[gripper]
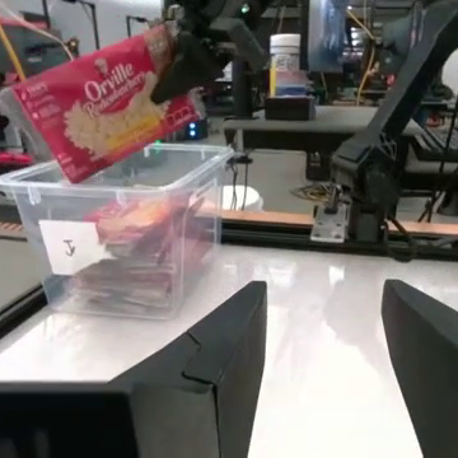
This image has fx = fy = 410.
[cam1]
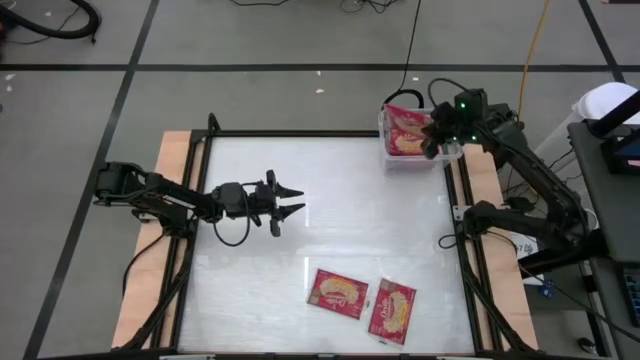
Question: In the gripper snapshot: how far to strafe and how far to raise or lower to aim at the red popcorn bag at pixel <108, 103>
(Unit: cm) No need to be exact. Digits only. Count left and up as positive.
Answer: (19, 4)

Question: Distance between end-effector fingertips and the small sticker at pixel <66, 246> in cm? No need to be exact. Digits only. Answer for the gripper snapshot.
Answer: 38

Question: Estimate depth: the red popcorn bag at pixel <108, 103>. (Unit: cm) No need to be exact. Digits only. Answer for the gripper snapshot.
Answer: 40

